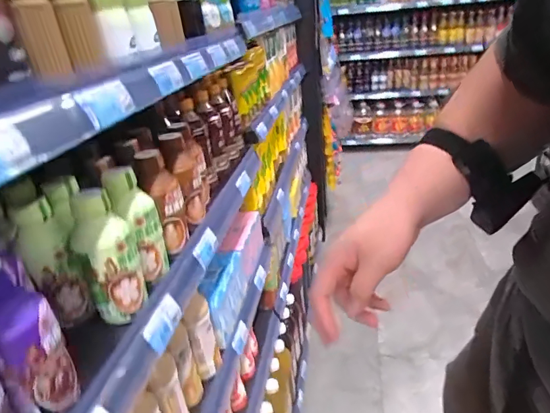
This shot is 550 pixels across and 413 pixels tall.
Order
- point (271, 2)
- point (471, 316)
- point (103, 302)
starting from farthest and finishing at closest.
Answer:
point (471, 316) → point (271, 2) → point (103, 302)

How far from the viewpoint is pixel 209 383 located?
2.442ft

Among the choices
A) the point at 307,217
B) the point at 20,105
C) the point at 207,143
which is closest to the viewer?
the point at 20,105

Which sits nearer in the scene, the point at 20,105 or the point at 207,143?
the point at 20,105

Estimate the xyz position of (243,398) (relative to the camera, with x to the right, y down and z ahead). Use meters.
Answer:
(-0.075, 0.455, 0.982)

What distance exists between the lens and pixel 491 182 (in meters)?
0.42

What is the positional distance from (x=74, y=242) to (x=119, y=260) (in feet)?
0.17

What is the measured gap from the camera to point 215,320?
2.595 feet

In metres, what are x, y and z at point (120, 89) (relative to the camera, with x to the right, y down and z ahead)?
(-0.164, -0.124, 0.442)

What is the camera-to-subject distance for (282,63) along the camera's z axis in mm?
1530

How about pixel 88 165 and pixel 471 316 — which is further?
pixel 471 316

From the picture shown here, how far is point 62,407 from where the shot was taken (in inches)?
15.08

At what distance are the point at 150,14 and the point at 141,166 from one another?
0.20m

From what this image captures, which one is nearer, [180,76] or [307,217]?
[180,76]

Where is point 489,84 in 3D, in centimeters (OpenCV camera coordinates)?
(21.3, -12.1, 41.0)

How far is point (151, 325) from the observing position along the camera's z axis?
0.50 metres

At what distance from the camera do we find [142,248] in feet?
1.75

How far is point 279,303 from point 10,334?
1.06m

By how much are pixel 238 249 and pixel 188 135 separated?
0.32 meters

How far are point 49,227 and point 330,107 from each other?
80.85 inches

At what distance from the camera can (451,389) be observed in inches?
22.00

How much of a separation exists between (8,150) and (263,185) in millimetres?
1020

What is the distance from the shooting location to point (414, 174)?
419 millimetres
